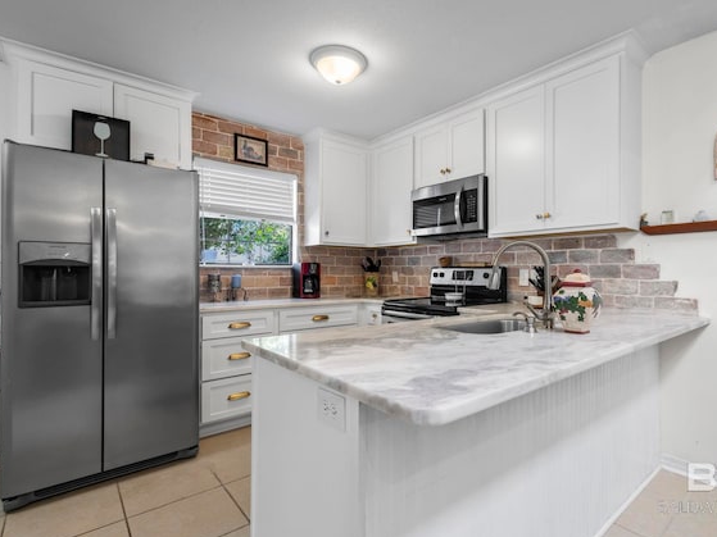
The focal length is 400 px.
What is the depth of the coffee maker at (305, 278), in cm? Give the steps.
Endpoints: (305, 261), (305, 298)
Actual span ≈ 33.7 cm
Span in the image = 298 − 261 = 37 px
Distance from the camera = focal length × actual span ÷ span in the image = 400 × 33.7 ÷ 37 = 364.3 cm
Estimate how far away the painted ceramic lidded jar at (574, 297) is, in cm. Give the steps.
Endpoints: (576, 269), (577, 333)
Actual span ≈ 25.1 cm
Span in the image = √((577 − 576)² + (333 − 269)²) = 64 px
Distance from the camera = focal length × actual span ÷ span in the image = 400 × 25.1 ÷ 64 = 156.9 cm
